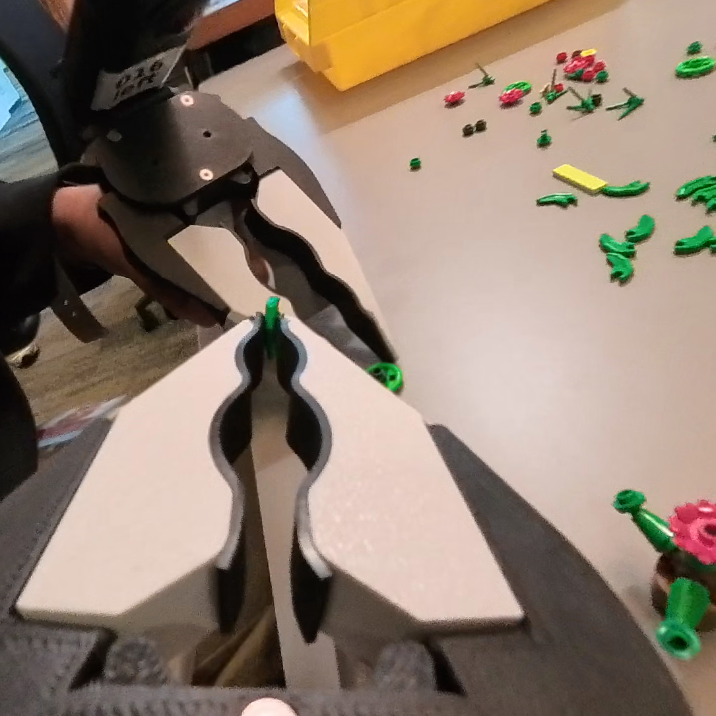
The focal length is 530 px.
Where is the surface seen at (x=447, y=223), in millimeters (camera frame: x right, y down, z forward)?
(46, -74, 309)

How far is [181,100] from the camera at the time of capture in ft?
0.773

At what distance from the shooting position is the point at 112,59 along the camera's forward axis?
179 mm

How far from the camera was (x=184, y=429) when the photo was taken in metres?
0.089

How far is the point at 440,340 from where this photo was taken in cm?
24.4

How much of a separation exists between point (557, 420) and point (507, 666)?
14.9 centimetres

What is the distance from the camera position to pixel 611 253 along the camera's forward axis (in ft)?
0.833

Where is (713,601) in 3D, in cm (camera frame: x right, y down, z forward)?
(8.2, 5.8, 14.0)

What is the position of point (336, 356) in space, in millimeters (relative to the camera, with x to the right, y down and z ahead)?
(-6, 0, 114)

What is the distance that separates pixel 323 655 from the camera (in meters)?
0.159

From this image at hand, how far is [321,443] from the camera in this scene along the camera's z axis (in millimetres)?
95

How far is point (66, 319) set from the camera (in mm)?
318

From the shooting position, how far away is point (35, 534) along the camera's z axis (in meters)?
0.067
